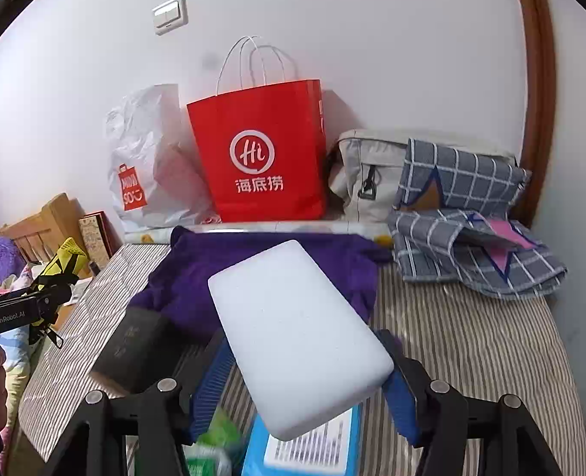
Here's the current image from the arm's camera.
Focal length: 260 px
[request] For the log: distance between pixel (430, 126) and pixel (147, 181), in m? Round it.
[reply] 0.59
[request] Looking at this photo, what's the depth of pixel (443, 161), in m? Round it.
[reply] 0.36
[request] Pixel (430, 126) is less than 0.3 m from camera, true?
[reply] Nope.
[request] How far is pixel (119, 207) from me, looking through this camera, in m? Round it.
[reply] 0.53
[request] From the camera, how far is pixel (268, 347), in m? Round it.
[reply] 0.09
